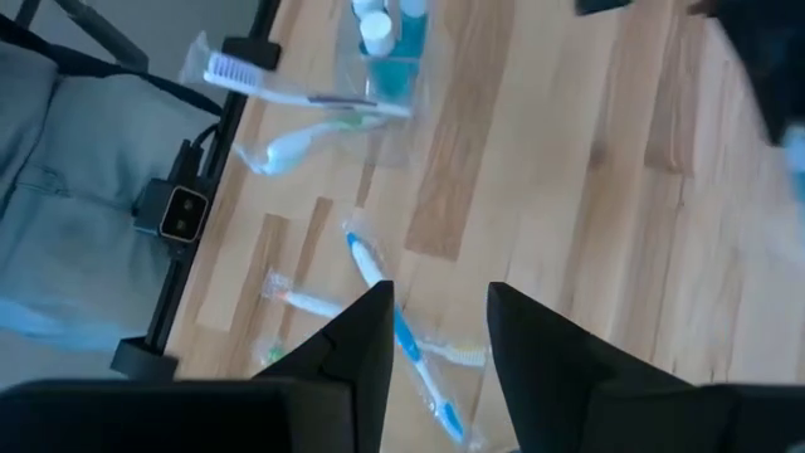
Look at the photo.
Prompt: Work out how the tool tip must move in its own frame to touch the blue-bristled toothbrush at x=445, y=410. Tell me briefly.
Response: Go 2 centimeters to the right, 18 centimeters down and 14 centimeters forward.

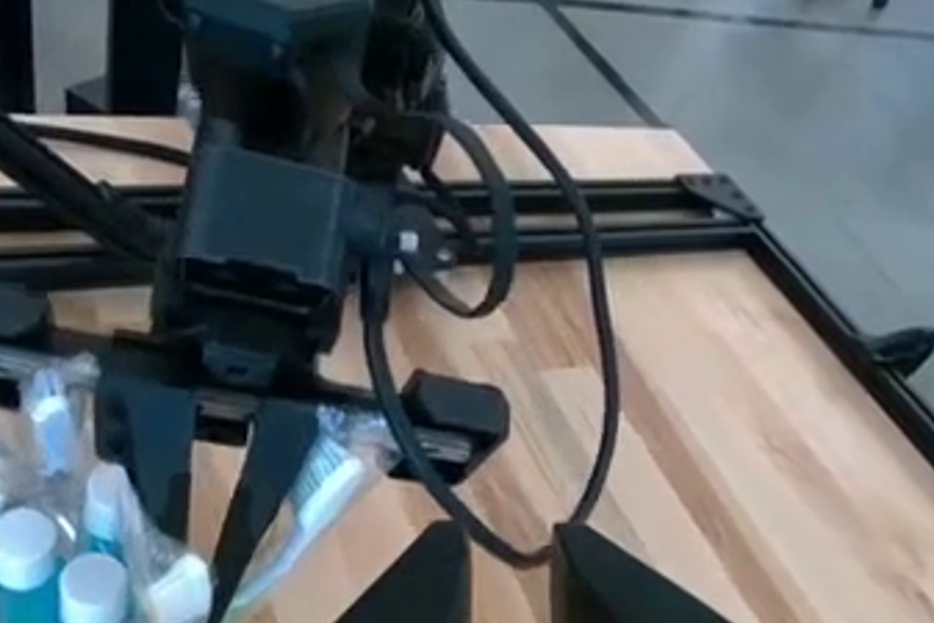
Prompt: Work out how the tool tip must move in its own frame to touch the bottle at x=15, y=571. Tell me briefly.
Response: Go 15 centimeters to the left, 11 centimeters down and 18 centimeters forward.

